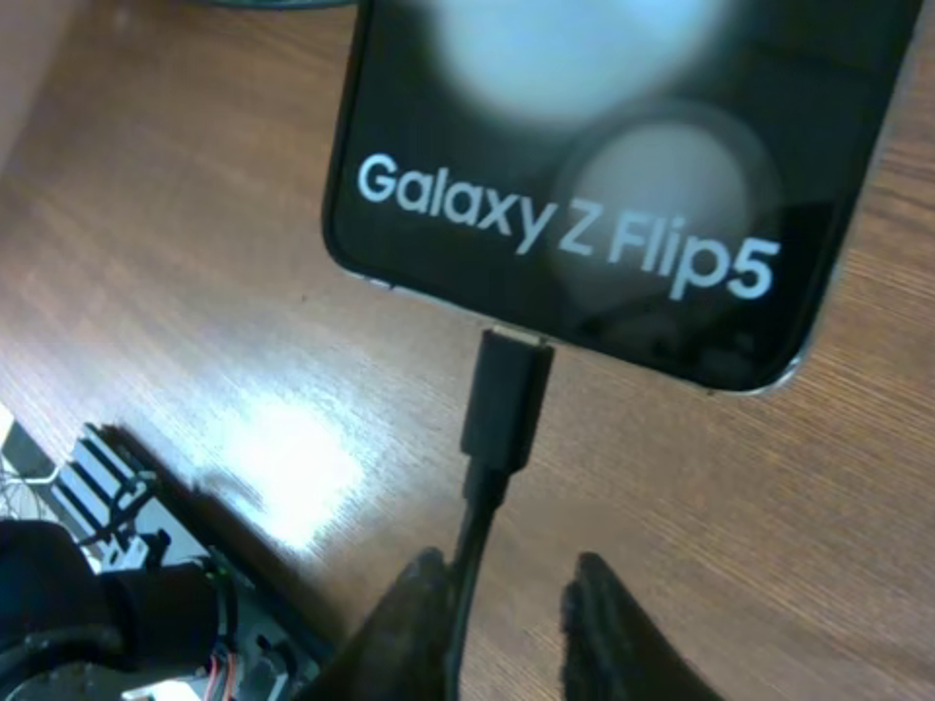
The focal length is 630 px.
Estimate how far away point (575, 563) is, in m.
0.312
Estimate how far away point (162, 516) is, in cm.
40.9
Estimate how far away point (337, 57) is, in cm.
46.9
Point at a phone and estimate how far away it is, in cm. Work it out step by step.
Pixel: (604, 152)
Endpoints: (341, 108), (856, 202)
Span in pixels = sqrt((856 - 341)^2 + (202 - 108)^2) = 524 px
Real span ≈ 7.0 cm
Depth = focal length * real span / span in pixels = 630 * 7.0 / 524 = 8.4 cm
